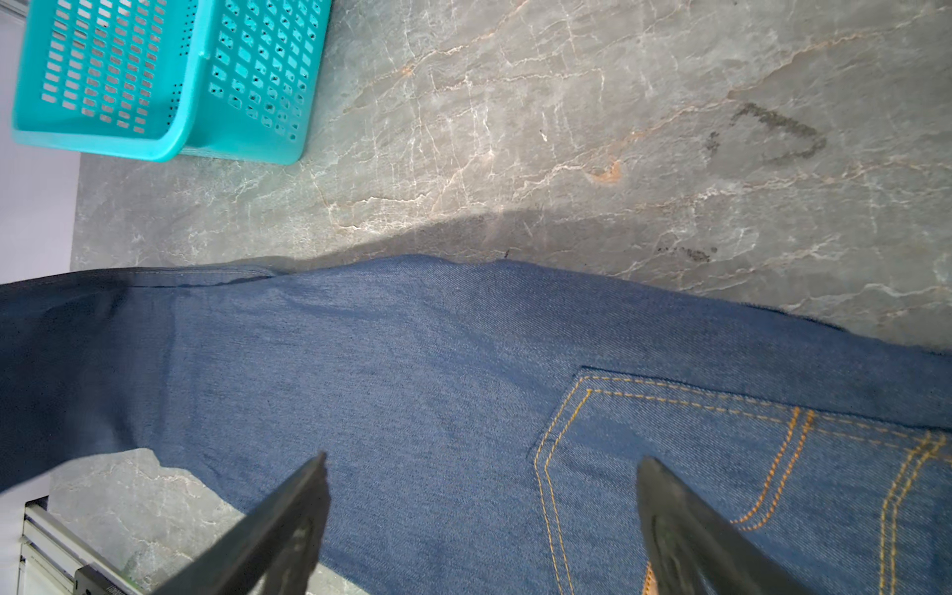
What lateral correction lines the TCP up with the pocket? Give it in centimeters. A rough figure will do. Just the number. Use signs: + is right. Answer: 16
How far is the fingertip position from the denim? Give it in centimeters. A rough figure will do. Just the number. Answer: 12
gripper pushed 1 cm where it points... still short of the pocket? True or false? Answer: true
In the gripper frame, how far must I translate up or down so I'm aligned with the pocket? Give it in centimeters. A rough figure will do. Just the number. Count up as positive. Answer: -5
